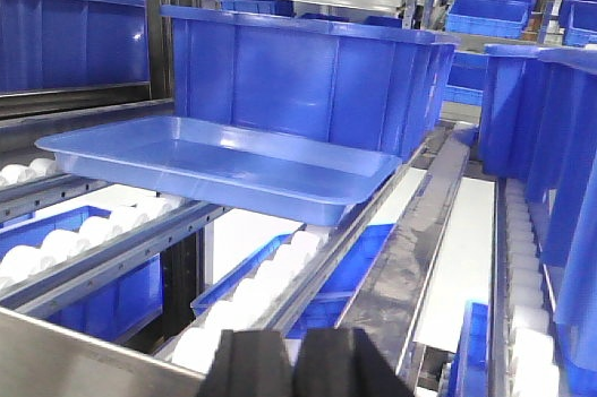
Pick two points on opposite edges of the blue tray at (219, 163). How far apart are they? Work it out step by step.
True size ~ 31.1 cm
Edges: (63, 133), (372, 193)
Apparent size = sqrt((372 - 63)**2 + (193 - 133)**2) = 315 px
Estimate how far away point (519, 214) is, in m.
0.602
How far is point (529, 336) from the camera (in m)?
0.348
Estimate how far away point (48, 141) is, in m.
0.543
